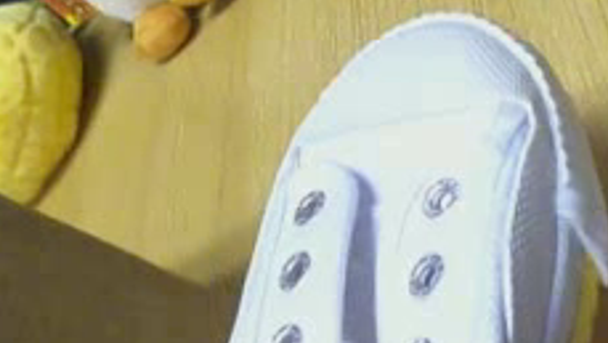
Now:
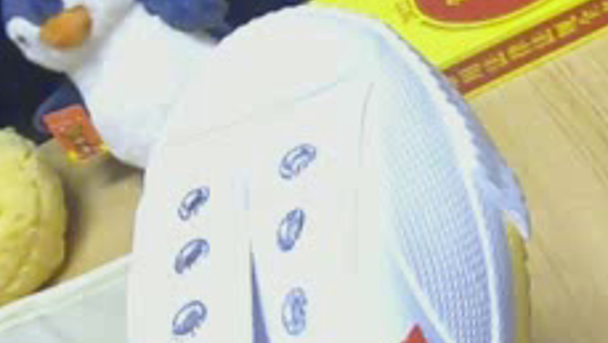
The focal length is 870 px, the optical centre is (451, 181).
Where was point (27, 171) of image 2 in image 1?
[18, 47]
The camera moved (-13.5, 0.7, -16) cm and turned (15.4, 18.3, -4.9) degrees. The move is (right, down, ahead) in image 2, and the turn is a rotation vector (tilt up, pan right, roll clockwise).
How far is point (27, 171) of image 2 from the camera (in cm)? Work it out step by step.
Same point in image 1: (18, 47)
Lens distortion: too large to triangulate
Estimated depth ≈ 59.1 cm
